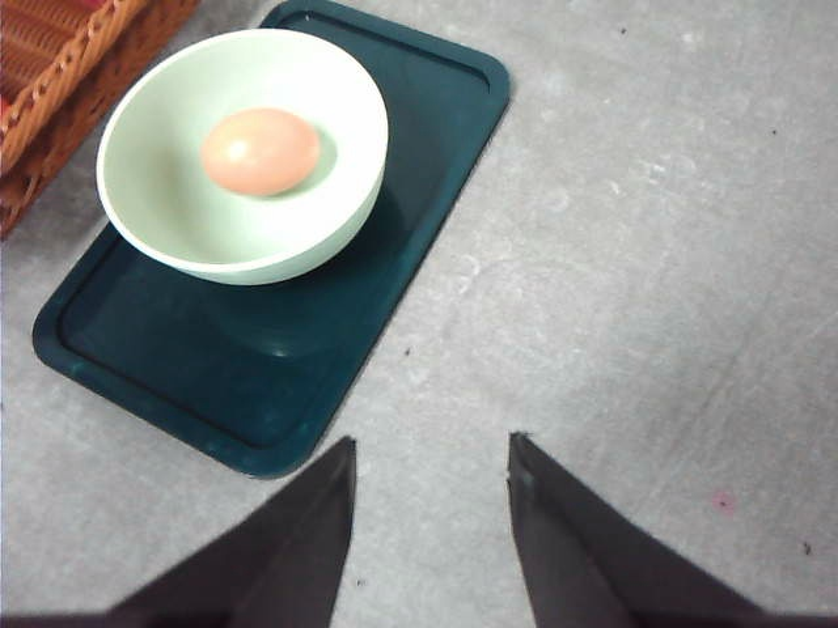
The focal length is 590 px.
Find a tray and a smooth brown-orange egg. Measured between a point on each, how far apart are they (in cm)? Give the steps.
Tray: at (242, 372), depth ~ 29.4 cm
Smooth brown-orange egg: at (259, 151), depth ~ 29.9 cm
Gap across the image ~ 11.1 cm
Depth gap = 29.9 - 29.4 = 0.5 cm
Distance = sqrt(gap across the image**2 + depth gap**2) = sqrt(11.1**2 + 0.5**2) = 11.1 cm
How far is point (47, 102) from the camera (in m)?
0.29
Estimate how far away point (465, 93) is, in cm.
34.8
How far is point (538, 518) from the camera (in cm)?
9.9
